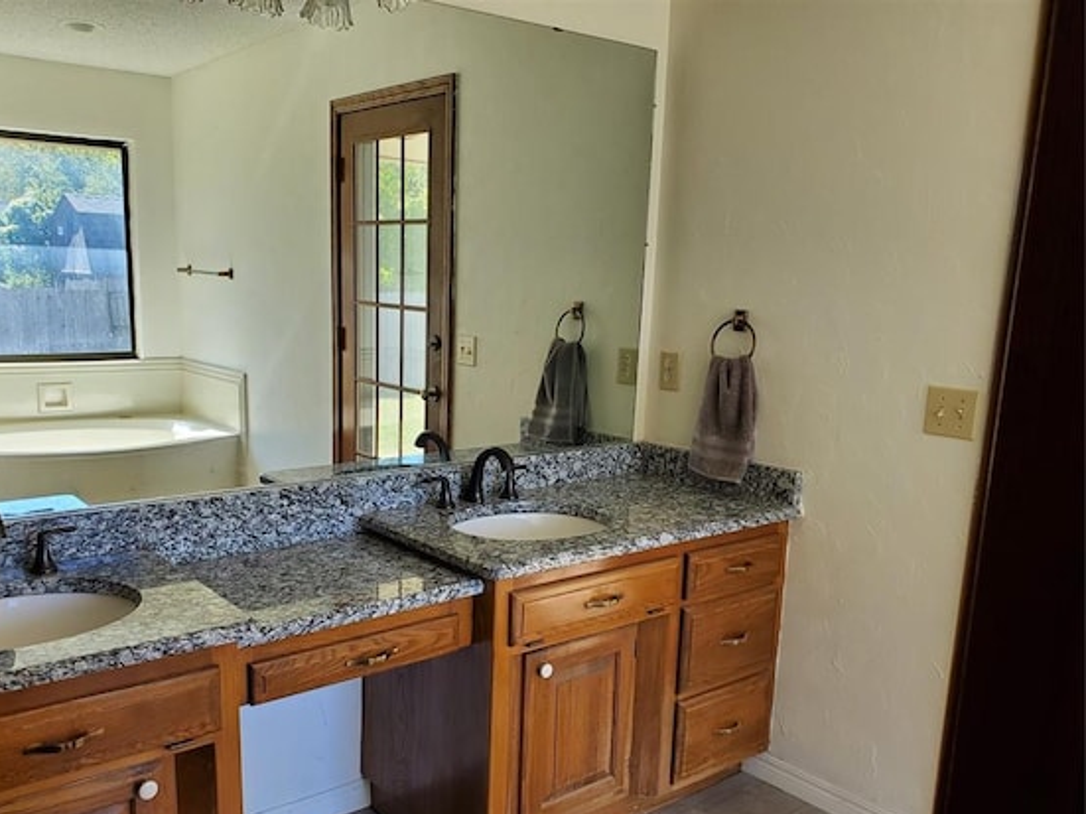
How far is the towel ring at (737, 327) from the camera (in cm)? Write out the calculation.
Opposite edges: (709, 341), (757, 341)
Actual span ≈ 12.7 cm
Span in pixels = 757 − 709 = 48 px
Focal length ≈ 960 px
Distance from the camera = focal length × actual span ÷ span in pixels = 960 × 12.7 ÷ 48 = 254.0 cm
